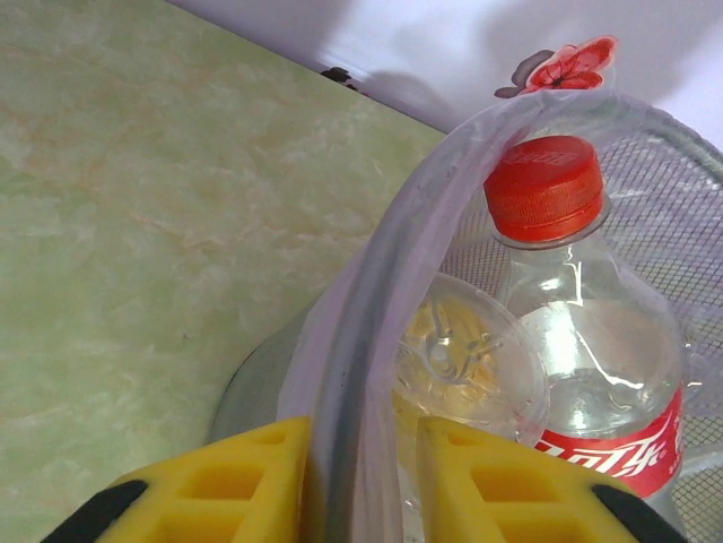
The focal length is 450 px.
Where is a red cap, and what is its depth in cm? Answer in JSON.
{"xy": [543, 189], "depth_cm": 11.3}
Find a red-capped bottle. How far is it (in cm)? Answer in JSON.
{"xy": [606, 333], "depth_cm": 13.4}
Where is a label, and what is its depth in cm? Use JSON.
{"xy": [646, 457], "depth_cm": 14.1}
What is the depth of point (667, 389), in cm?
13.7
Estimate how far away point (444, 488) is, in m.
0.06
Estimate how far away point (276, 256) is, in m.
0.38
